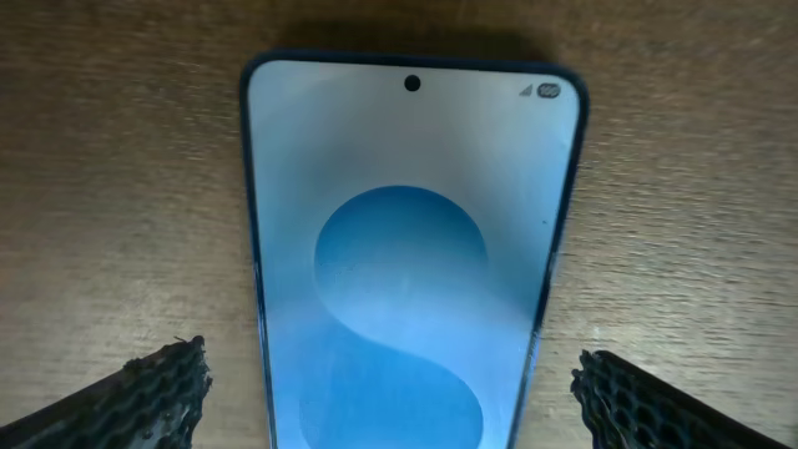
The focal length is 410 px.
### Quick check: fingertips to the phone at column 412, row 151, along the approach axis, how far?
The phone at column 412, row 151 is 1.9 centimetres ahead.

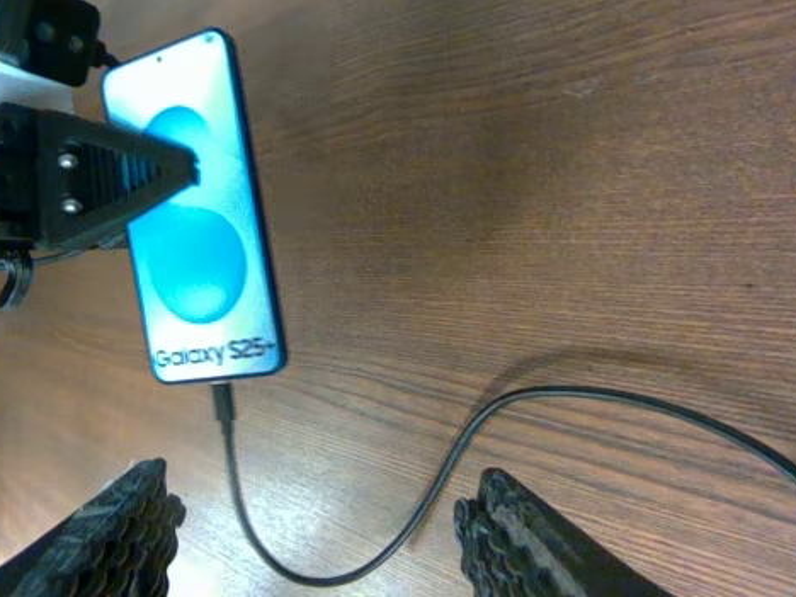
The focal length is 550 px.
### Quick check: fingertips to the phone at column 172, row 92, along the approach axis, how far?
The phone at column 172, row 92 is 19.6 centimetres ahead.

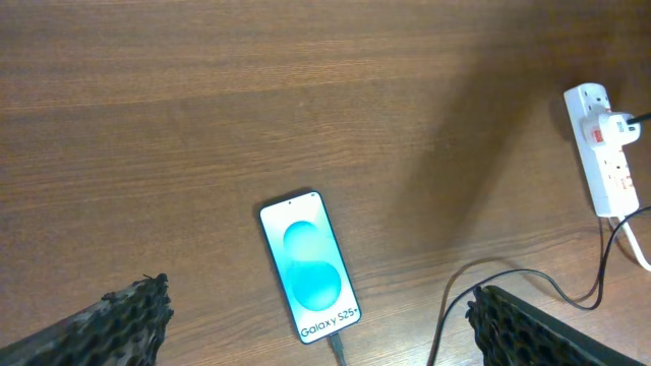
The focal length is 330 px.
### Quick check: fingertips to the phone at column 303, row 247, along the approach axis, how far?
The phone at column 303, row 247 is 23.2 centimetres ahead.

